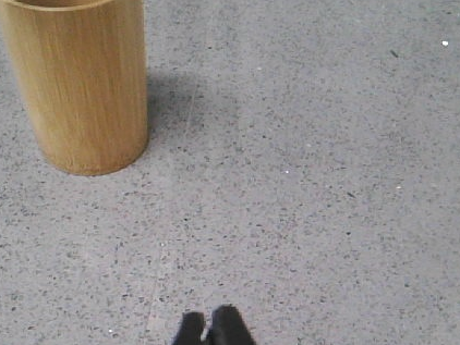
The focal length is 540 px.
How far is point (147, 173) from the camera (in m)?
0.376
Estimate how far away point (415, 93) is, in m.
0.443
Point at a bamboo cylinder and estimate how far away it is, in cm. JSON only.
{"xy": [68, 10], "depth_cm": 27.0}
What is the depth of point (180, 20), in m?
0.490
